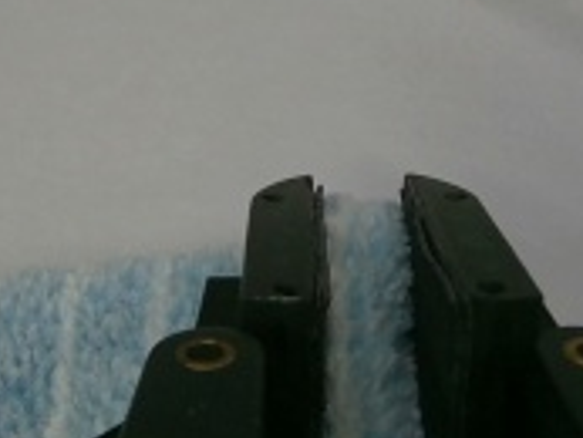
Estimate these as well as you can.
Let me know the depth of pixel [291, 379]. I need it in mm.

80 mm

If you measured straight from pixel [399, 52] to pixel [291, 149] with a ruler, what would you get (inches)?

1.3 in

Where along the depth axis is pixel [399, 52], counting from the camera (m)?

0.157 m

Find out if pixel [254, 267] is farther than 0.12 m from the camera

nope

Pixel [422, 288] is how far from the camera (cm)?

9.3 cm

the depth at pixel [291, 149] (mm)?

149 mm

